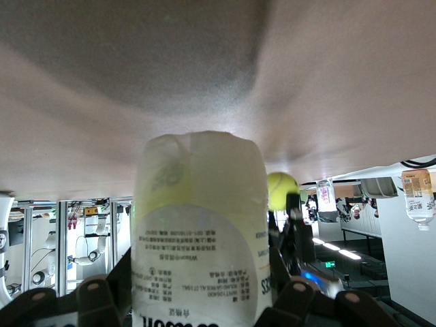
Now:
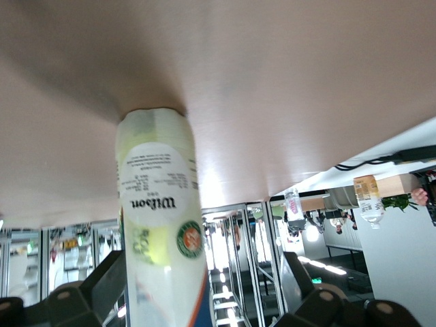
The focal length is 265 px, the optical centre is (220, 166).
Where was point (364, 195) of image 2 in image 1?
[414, 192]
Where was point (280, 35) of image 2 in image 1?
out of view
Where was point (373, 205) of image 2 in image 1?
[425, 204]
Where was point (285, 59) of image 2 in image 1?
out of view
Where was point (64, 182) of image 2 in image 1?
[73, 170]
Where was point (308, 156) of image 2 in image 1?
[384, 152]
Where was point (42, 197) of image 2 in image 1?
[51, 180]
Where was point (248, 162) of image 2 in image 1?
[306, 156]
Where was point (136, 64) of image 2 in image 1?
out of view
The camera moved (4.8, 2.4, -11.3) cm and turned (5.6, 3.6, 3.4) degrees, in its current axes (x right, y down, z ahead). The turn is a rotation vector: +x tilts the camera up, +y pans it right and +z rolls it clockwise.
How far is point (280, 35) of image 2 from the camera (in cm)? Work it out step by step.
In image 1: out of view, so can't triangulate
Estimated depth ≈ 16.7 cm
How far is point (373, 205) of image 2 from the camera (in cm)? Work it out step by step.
In image 1: (425, 204)
Lens distortion: small
Without the rotation = (425, 204) rotated by (-5.6, -3.6, -3.4) degrees = (405, 217)
Shift in x = 405 − 373 = 32 px
Pixels from centre = 405 − 220 = 185 px
Depth = (focal length × move right − pixels from centre × move ahead) ÷ shift = (265 × 4.8 − 185 × (-11.3)) ÷ 32 = (1272 − (-2090.5)) ÷ 32 = 3362.5 ÷ 32 = 105.1 cm
